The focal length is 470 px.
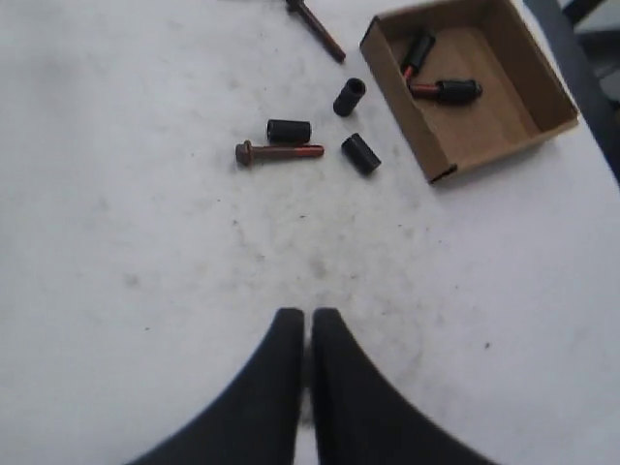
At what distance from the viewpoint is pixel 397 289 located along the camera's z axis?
0.38 m

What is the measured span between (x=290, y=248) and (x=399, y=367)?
0.12 m

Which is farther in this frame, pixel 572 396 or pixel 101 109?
pixel 572 396

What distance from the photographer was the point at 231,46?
0.41m

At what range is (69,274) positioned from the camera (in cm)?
31.5

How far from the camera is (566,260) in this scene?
440 mm

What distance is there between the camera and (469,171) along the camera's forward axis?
1.447 ft

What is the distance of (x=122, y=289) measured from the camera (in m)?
0.32

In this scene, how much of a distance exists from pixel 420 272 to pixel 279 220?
0.411 ft

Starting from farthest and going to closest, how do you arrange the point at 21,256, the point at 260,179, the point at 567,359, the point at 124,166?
the point at 567,359, the point at 260,179, the point at 124,166, the point at 21,256

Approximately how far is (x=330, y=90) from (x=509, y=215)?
0.652 feet

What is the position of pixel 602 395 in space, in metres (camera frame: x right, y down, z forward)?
(0.249, 0.157, 0.409)

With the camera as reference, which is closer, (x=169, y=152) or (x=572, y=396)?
(x=169, y=152)

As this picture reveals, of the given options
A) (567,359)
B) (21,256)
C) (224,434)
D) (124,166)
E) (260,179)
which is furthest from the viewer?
(567,359)

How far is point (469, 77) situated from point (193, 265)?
12.81 inches

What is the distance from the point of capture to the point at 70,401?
0.29 meters

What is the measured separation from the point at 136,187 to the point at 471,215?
0.28 metres

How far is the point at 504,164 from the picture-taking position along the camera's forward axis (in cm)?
45.6

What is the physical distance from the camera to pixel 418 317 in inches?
14.92

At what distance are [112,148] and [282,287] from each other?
0.16 meters

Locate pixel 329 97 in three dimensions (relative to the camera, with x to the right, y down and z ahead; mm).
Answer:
(17, -102, 422)

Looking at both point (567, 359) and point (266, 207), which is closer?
point (266, 207)

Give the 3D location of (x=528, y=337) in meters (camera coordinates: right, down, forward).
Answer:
(0.184, 0.106, 0.404)
